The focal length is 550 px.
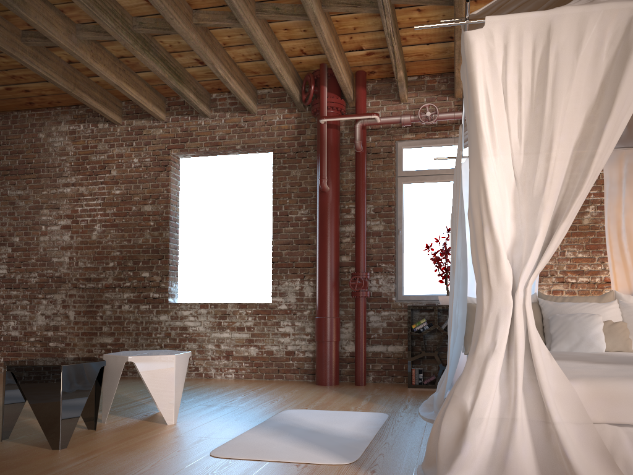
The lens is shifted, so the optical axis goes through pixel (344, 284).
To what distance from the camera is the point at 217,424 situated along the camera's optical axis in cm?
383

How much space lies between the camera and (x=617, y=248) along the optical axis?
435cm

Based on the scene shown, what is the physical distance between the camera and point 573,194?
2.31 meters

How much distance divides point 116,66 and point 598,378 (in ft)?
17.9

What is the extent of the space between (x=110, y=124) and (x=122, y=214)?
3.78 ft

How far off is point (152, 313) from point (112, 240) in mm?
1055

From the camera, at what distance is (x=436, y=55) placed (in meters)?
5.56

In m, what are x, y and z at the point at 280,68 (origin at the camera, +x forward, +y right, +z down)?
(5.36, -0.63, -2.12)

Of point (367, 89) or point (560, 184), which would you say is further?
point (367, 89)

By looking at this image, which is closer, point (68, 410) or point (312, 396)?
point (68, 410)

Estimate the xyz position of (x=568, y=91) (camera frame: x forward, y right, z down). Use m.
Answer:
(2.30, 0.95, -0.81)

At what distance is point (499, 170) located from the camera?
2361 millimetres

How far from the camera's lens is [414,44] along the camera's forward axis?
5.37 m

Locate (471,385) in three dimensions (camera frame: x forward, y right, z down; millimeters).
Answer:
(2337, 549, 430)

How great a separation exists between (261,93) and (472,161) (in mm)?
4555

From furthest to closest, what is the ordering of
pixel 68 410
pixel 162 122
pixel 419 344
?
pixel 162 122 > pixel 419 344 > pixel 68 410

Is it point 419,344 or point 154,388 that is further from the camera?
point 419,344

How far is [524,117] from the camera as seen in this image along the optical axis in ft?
7.86

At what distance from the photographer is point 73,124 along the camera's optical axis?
6877 millimetres

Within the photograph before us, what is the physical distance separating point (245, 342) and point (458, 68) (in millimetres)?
3683

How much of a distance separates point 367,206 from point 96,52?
3.12 meters

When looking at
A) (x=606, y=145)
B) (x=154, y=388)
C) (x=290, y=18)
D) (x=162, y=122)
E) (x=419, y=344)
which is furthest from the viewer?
(x=162, y=122)

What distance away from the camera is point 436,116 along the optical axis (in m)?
5.48
